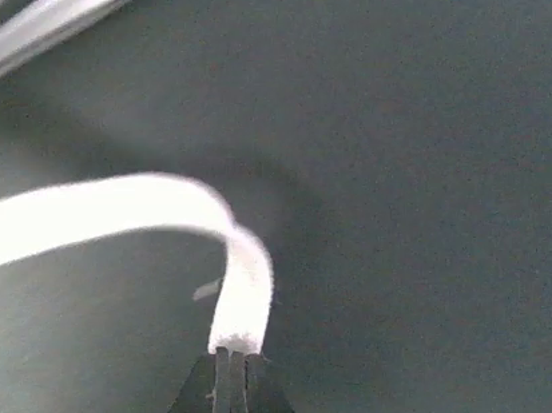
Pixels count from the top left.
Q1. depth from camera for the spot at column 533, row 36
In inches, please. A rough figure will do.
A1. approx. 5 in

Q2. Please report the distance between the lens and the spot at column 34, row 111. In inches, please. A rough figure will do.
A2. approx. 4 in

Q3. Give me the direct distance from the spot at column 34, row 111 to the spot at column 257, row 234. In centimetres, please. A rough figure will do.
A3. approx. 6 cm

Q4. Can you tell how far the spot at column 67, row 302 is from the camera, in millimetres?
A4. approx. 112 mm

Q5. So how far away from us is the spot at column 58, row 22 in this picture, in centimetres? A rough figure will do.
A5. approx. 10 cm

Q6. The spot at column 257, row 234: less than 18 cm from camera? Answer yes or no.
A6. yes

